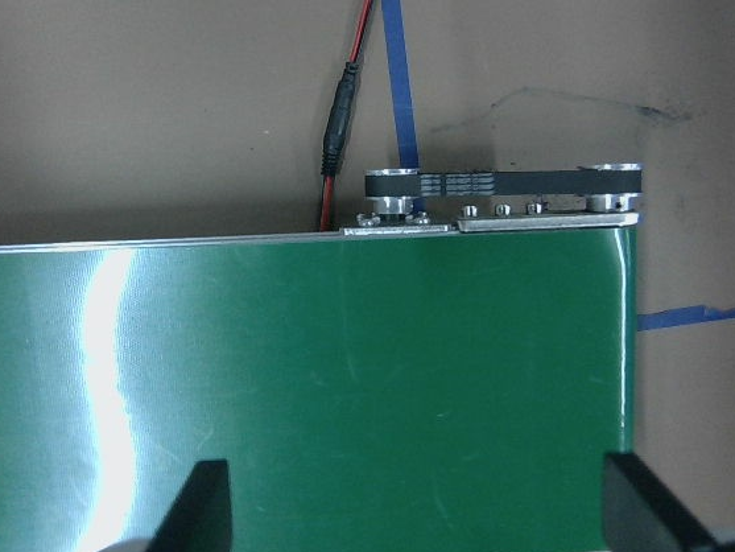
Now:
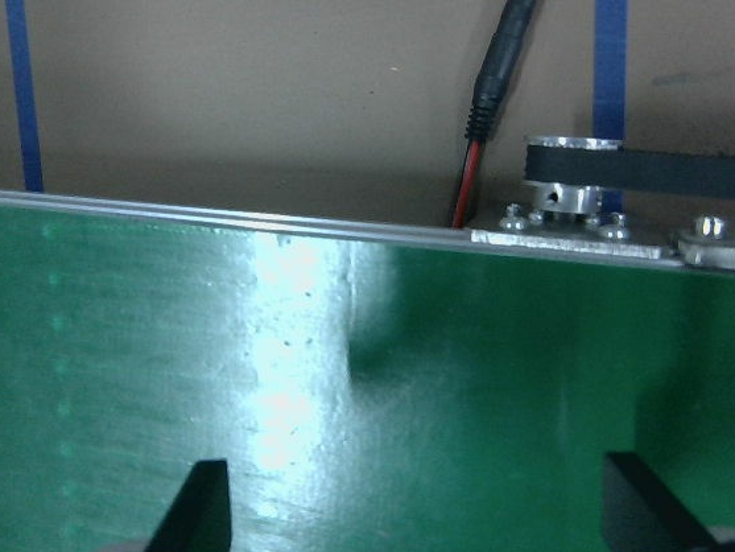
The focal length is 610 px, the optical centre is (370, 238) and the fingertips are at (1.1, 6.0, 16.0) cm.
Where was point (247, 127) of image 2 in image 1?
[154, 180]
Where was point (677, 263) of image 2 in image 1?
[456, 232]
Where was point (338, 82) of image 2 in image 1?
[225, 143]
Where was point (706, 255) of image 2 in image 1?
[470, 225]
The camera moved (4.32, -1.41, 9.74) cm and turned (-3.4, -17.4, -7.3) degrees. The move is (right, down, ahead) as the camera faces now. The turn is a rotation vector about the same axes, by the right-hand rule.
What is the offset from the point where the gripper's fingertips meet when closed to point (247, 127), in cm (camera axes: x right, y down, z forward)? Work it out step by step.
In image 1: (154, 180)
Lens distortion: small
Corrected for the turn = (154, 180) rotated by (3.4, 17.4, 7.3) degrees = (357, 133)
Parallax in x = 357 - 247 = 110 px
Pixels from centre = 357 - 370 = -13 px
Depth = (focal length * move right - pixels from centre * move ahead) / parallax = (610 * 4.32 - (-13) * 9.74) / 110 = (2635.2 - (-126.62)) / 110 = 2761.82 / 110 = 25.1 cm
Right of the camera = (x - centre x) * depth / focal length = (247 - 370) * 25.1 / 610 = -5.1 cm
Down from the camera = (y - centre y) * depth / focal length = (127 - 238) * 25.1 / 610 = -4.6 cm
Offset = (right, down, depth) - fingertips = (-5.1, -4.6, 25.1) - (1.1, 6.0, 16.0) = (-6.2, -10.6, 9.1) cm
Between the fingers? no
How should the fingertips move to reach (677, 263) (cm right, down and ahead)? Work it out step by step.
In image 1: (456, 232)
Lens distortion: small
Corrected for the turn = (456, 232) rotated by (3.4, 17.4, 7.3) degrees = (662, 218)
Parallax in y = 218 - 263 = -45 px
Pixels from centre = 218 - 238 = -20 px
Depth = (focal length * move down - pixels from centre * move ahead) / parallax = (610 * (-1.41) - (-20) * 9.74) / (-45) = (-860.1 - (-194.8)) / (-45) = -665.3 / (-45) = 14.8 cm
Right of the camera = (x - centre x) * depth / focal length = (677 - 370) * 14.8 / 610 = 7.4 cm
Down from the camera = (y - centre y) * depth / focal length = (263 - 238) * 14.8 / 610 = 0.6 cm
Offset = (right, down, depth) - fingertips = (7.4, 0.6, 14.8) - (1.1, 6.0, 16.0) = (6.3, -5.4, -1.2) cm
Between the fingers? no
